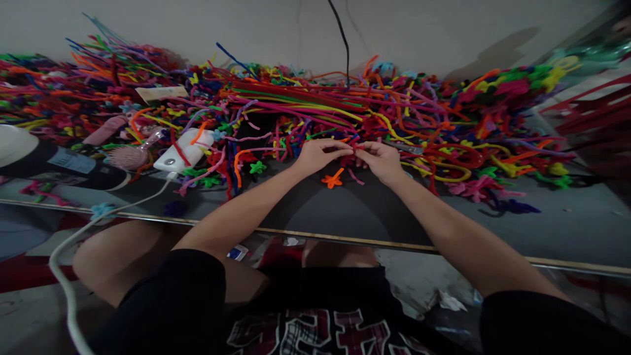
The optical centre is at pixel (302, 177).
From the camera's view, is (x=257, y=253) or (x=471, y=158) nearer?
(x=471, y=158)

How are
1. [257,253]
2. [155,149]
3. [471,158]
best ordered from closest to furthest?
1. [471,158]
2. [155,149]
3. [257,253]

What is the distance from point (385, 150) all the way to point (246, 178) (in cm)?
29.5

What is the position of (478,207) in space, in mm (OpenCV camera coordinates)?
(342, 77, 303)

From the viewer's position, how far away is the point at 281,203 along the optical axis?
31.2cm

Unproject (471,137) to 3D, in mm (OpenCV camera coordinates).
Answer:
(370, -116, 342)

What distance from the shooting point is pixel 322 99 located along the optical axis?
0.356 metres

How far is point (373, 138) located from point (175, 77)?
65.3 centimetres

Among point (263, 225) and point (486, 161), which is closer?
point (263, 225)

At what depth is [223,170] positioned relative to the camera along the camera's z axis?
31.5cm

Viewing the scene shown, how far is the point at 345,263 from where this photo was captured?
0.373 meters

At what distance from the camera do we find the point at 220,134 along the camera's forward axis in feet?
1.200

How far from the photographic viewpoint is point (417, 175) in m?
0.346

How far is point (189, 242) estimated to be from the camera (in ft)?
0.702

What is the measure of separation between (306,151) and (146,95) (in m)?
0.448

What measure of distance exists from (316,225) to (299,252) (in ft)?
0.898

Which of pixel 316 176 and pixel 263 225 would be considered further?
pixel 316 176

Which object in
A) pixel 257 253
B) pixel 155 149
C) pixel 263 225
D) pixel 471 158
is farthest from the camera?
pixel 257 253

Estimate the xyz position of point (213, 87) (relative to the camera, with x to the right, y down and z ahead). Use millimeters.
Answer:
(-259, -347, 453)

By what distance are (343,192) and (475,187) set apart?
25.7cm

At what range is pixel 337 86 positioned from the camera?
0.422m

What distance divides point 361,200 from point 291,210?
5.55 inches

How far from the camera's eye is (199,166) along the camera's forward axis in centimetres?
35.4
